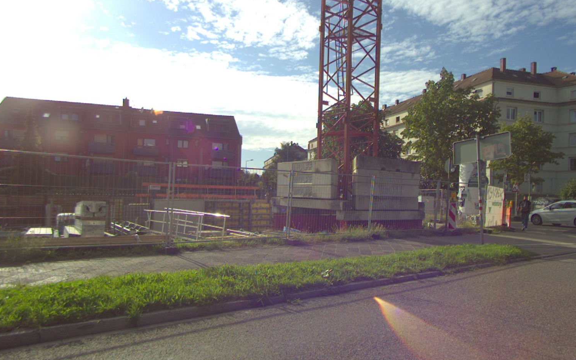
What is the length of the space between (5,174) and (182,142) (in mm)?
23294

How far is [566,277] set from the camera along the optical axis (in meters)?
7.40

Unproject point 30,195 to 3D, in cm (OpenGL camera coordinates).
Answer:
(-2494, -139, -3507)

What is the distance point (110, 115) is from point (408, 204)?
48.3m

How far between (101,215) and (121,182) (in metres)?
34.6

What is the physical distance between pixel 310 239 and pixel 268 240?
1283 millimetres

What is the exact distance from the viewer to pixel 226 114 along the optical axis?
213 feet

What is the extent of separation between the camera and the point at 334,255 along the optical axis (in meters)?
8.61

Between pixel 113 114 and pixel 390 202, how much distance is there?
4809 centimetres

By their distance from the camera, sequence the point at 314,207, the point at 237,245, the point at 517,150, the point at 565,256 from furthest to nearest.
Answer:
the point at 517,150
the point at 314,207
the point at 565,256
the point at 237,245

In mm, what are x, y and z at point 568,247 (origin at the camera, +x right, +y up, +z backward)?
(8662, -2018, -12332)

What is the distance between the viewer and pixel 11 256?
6.66 metres

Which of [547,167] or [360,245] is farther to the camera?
[547,167]

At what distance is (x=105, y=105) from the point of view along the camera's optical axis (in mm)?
56790

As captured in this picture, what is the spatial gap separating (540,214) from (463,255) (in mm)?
19956

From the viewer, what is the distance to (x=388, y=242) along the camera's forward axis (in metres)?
11.0

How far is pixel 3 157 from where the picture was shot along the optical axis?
153 ft

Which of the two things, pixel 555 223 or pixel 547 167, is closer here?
pixel 555 223

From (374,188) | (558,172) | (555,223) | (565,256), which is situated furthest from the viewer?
(558,172)

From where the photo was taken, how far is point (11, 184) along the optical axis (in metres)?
35.4

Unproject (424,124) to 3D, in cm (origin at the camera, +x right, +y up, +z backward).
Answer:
(862, 341, -2479)

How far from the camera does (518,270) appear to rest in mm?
8135

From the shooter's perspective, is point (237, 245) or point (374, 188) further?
point (374, 188)
